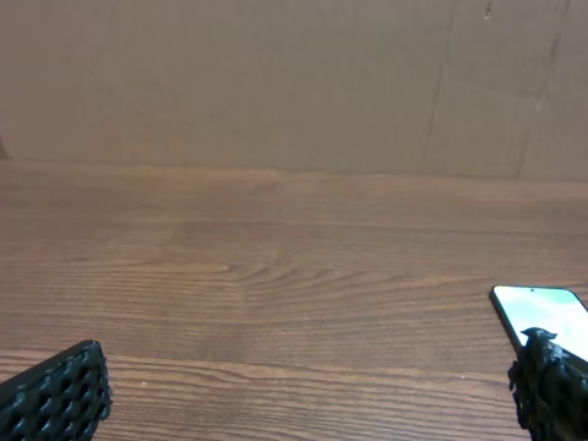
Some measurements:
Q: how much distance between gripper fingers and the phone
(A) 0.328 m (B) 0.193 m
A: A
